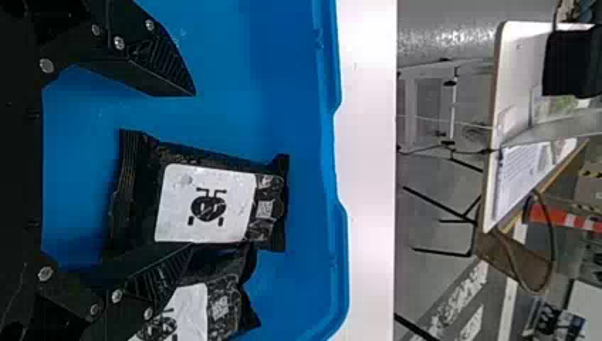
Which is closer to the camera if you compare the packet near (206, 203) and the point at (523, 300)? Use a full sentence. -> From the camera's viewpoint, the closer of the packet near (206, 203) and the point at (523, 300) is the packet near (206, 203).
How far off is the point at (365, 198) from the packet near (206, 203)? Use a full sentence. -> Taking depth into account, the packet near (206, 203) and the point at (365, 198) are 24.0 centimetres apart.
Tell me the distance from the camera to the point at (365, 198). Use a full sentence. -> The image puts the point at (365, 198) at a depth of 39.9 centimetres.
Say which is nearer to the lens: the point at (293, 290) or the point at (550, 118). Use a full sentence. -> In the comparison between the point at (293, 290) and the point at (550, 118), the closer to the camera is the point at (293, 290).
